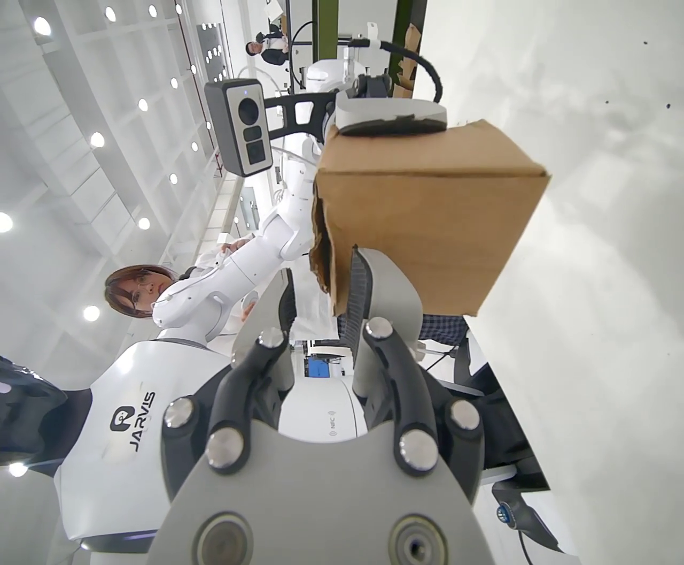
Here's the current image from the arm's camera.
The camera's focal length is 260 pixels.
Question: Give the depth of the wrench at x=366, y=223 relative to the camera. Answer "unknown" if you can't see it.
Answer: unknown

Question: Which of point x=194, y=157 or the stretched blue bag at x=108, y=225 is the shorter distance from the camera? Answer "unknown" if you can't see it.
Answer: unknown

